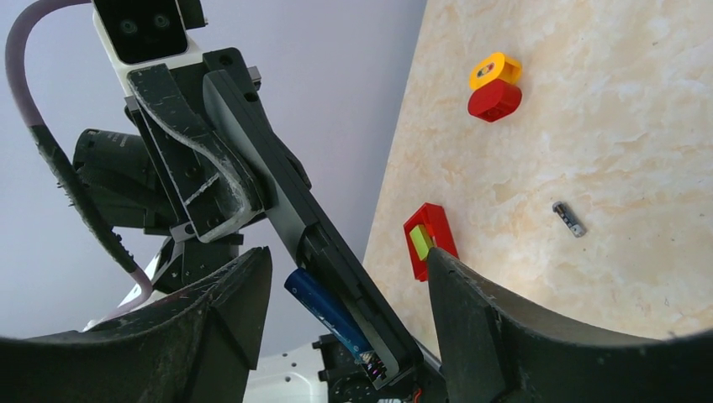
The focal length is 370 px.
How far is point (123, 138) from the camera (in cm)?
26.9
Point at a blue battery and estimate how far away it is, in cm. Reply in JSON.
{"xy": [318, 300], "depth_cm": 12.9}
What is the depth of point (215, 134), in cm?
16.8
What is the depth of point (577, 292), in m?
0.346
